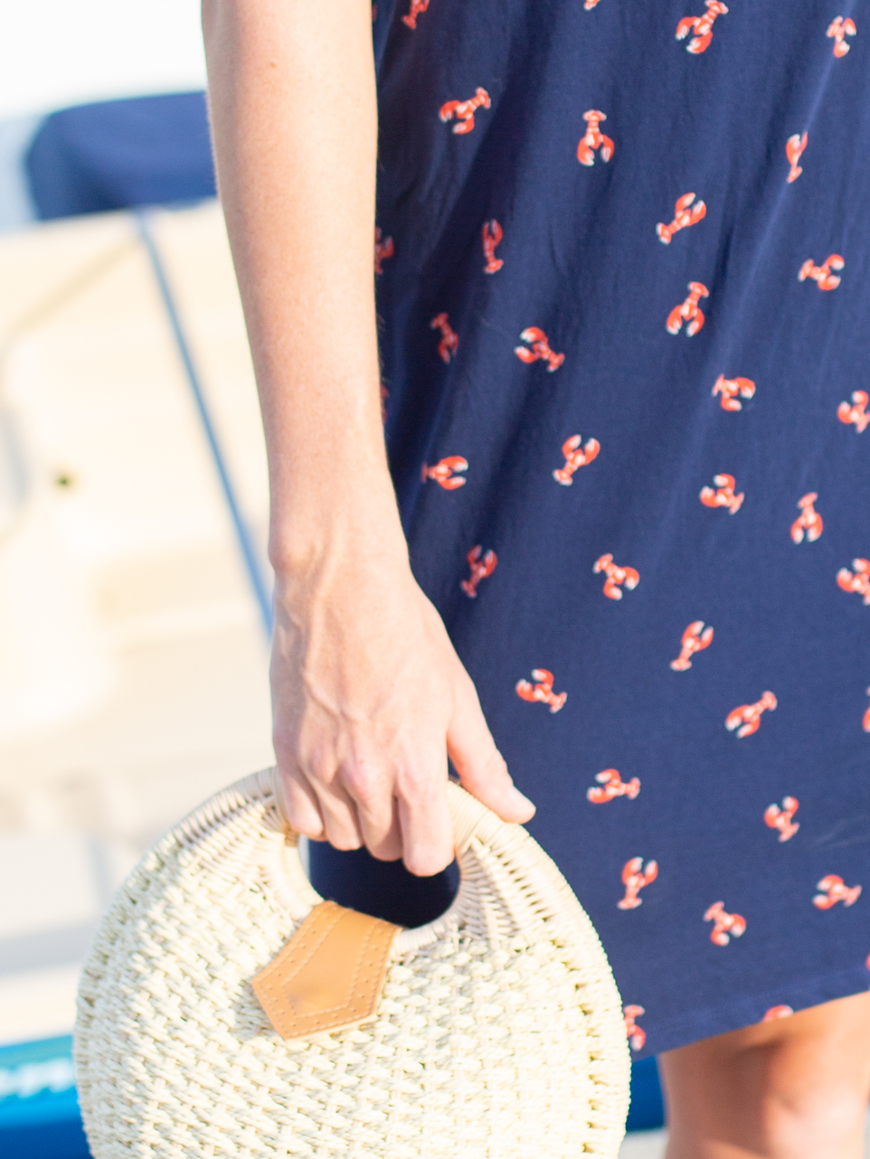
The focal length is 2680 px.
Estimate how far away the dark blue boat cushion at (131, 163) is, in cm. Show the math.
Opposite edges: (24, 166), (211, 145)
Physical size: about 21.4 cm
Size in pixels = sqrt((211 - 24)^2 + (166 - 145)^2) = 188 px
Distance from the camera = focal length * physical size / size in pixels = 2680 * 21.4 / 188 = 305.1 cm
